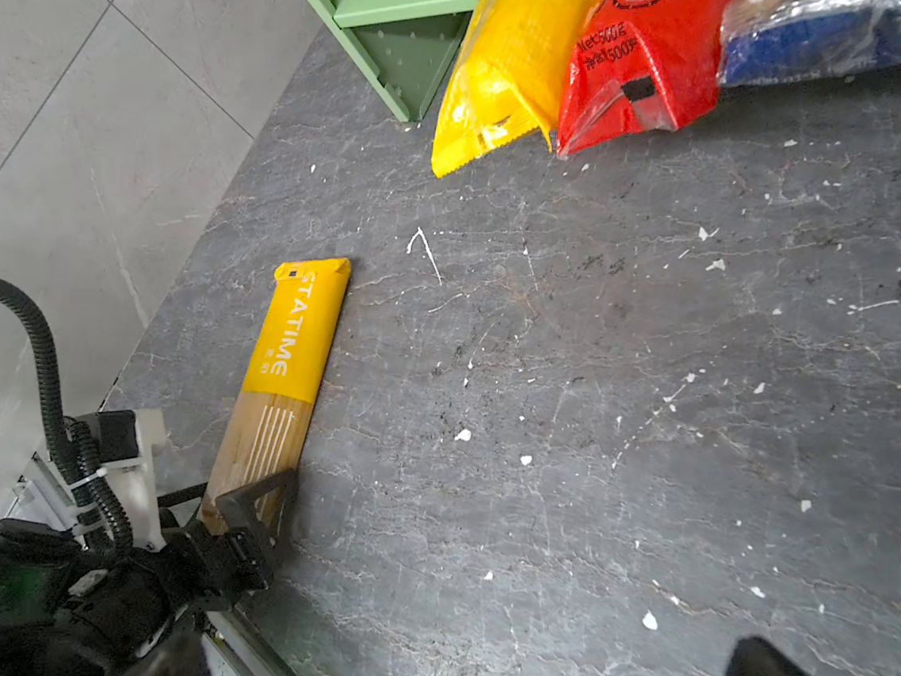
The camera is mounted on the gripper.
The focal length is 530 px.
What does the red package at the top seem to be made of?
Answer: It seems to be made of thin, shiny plastic.
distance camera the yellow PASTATIME spaghetti bag near (289, 349)
(in cm)
Answer: 47.0 centimeters
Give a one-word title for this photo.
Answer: Packets
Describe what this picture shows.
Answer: A black robot gripper is at the end of a yellow and clear packet on a scuffed dark grey surface, with yellow, red and blue packages and part of a green metal object at the top.
How far do I shift left or right to line up with the yellow PASTATIME spaghetti bag near (289, 349), in cm?
Answer: Left 15.3 centimeters
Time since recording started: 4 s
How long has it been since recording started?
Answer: It has been 4 seconds since recording started.
